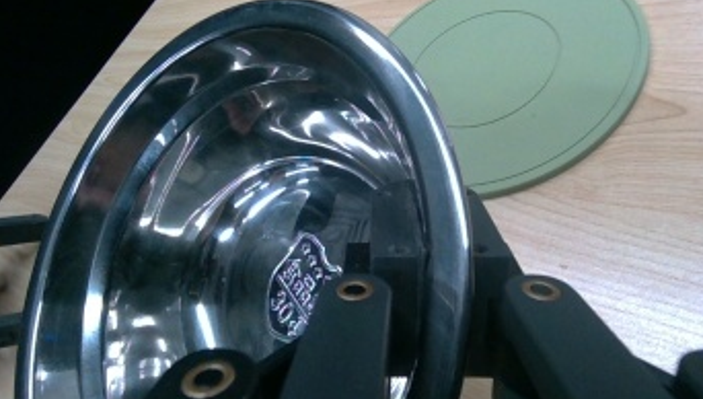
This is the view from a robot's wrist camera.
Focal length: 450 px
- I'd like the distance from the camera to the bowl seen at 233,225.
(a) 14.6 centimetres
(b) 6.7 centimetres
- (a)
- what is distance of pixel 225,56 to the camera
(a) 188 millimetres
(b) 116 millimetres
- (b)
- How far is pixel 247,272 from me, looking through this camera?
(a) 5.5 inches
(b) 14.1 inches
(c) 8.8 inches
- (a)
